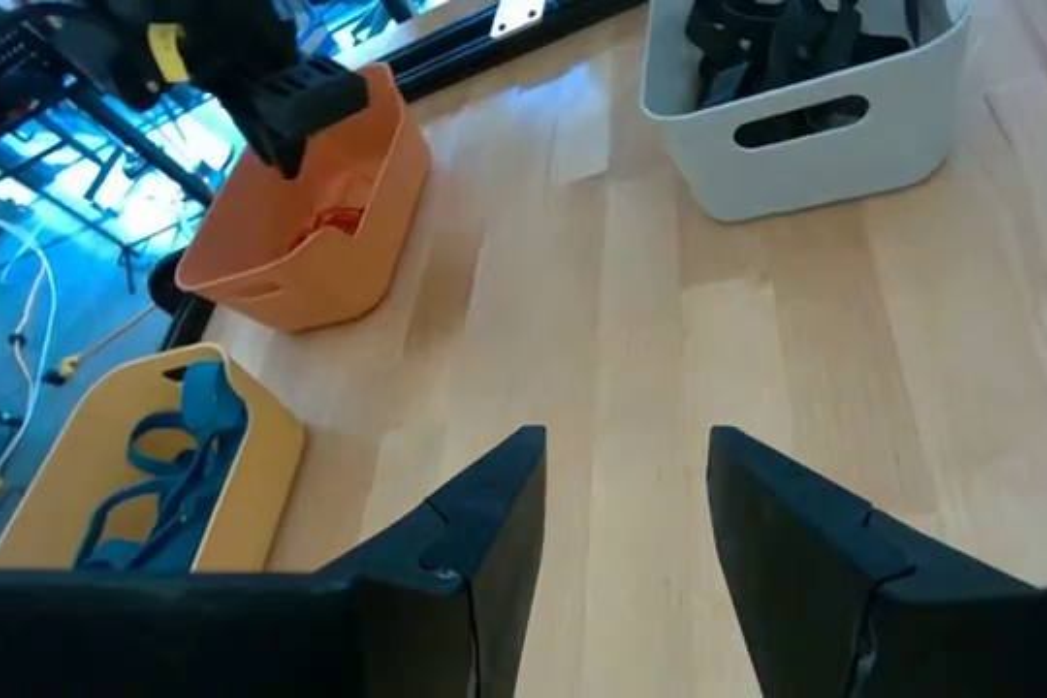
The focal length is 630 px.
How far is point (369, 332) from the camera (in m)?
0.440
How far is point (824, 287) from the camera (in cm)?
29.8
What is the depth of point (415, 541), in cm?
6.6
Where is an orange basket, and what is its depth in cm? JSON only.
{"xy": [301, 278], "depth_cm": 40.7}
